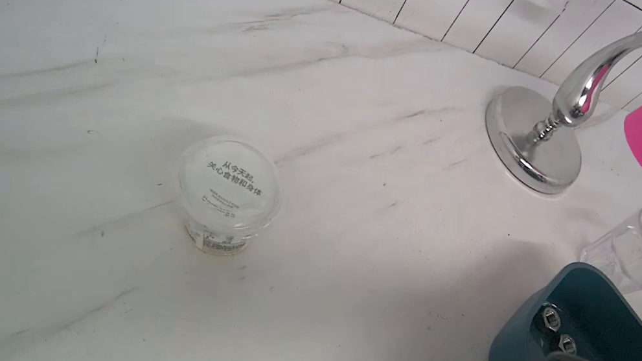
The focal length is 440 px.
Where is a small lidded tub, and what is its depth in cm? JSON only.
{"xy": [227, 189], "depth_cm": 29.3}
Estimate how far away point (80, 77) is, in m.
0.335
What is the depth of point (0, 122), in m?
0.296
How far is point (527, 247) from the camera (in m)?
0.498
